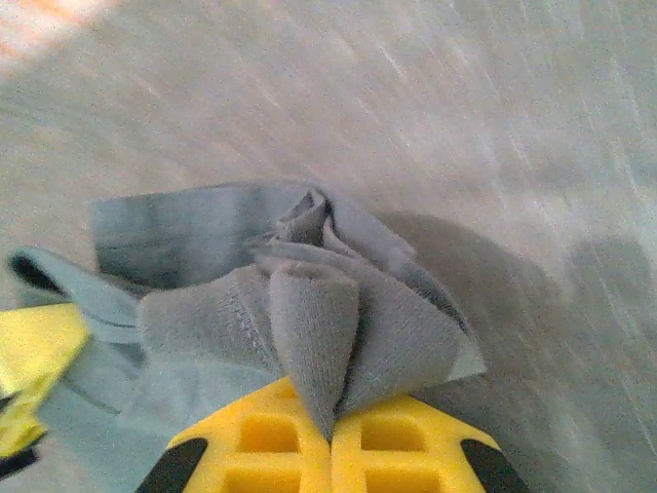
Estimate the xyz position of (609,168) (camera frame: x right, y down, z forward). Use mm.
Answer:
(109, -29, 157)

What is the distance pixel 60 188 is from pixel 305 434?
17.72 inches

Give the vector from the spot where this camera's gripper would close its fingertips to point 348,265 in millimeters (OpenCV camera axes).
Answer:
(4, -29, 17)

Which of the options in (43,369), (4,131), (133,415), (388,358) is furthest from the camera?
(4,131)

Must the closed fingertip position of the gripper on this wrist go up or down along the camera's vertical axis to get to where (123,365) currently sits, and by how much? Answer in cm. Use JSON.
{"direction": "down", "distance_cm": 2.0}

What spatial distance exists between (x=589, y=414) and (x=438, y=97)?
0.15 meters

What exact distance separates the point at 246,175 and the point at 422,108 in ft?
0.40

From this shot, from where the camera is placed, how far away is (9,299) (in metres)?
0.47

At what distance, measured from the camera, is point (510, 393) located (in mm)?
172

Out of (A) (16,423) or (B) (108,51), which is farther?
(B) (108,51)

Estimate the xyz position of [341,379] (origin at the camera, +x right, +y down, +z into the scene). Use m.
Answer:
(0.002, 0.026, 0.077)

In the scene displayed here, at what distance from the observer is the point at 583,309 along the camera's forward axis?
159 mm

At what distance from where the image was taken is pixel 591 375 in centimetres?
15.7

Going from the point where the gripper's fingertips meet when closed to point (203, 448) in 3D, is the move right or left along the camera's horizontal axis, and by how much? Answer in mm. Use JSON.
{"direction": "left", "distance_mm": 20}

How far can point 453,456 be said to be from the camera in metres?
0.06

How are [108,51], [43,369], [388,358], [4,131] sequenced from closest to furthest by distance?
[388,358]
[43,369]
[108,51]
[4,131]

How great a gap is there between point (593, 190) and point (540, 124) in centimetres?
3.5

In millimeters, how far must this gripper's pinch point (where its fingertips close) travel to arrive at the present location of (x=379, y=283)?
28

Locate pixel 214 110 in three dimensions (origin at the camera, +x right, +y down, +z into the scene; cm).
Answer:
(-8.5, -9.5, 28.6)

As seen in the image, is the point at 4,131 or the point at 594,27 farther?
the point at 4,131

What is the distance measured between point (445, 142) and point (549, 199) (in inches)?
2.15

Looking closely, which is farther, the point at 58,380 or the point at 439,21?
the point at 439,21

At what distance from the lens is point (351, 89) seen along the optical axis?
22.4cm

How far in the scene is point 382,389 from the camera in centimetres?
7.7

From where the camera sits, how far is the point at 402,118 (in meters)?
0.21

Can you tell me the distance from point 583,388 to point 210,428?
153mm

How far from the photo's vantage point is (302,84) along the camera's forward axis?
243mm
